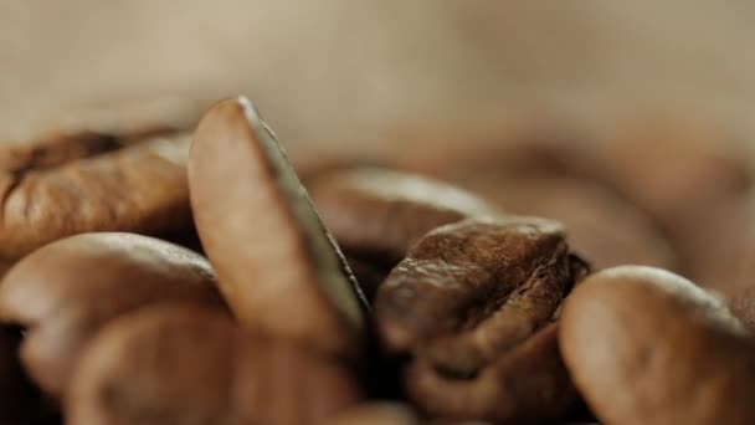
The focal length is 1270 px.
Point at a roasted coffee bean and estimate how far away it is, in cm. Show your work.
Pixel: (268, 235)
Edge pixels: (206, 113), (330, 352)
Span in pixels = √((330 - 206)² + (352 - 113)²) = 269 px
Real span ≈ 1.0 cm
Depth = focal length · real span / span in pixels = 1270 · 1.0 / 269 = 4.7 cm
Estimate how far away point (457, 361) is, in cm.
4.9
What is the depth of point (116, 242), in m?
0.051
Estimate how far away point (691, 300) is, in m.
0.050
